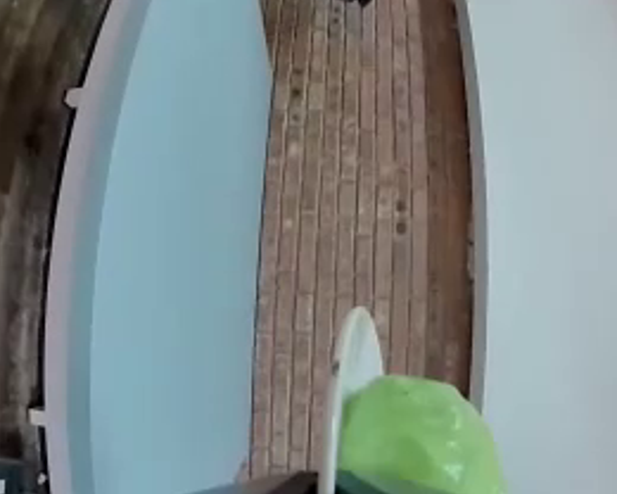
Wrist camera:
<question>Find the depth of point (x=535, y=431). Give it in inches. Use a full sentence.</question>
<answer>The z-distance from the camera to point (x=535, y=431) is 33 inches.</answer>
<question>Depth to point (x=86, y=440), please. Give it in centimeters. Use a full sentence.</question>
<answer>From the viewpoint of this photo, point (x=86, y=440) is 24 centimeters away.</answer>
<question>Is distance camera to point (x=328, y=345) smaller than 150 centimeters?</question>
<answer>Yes.</answer>
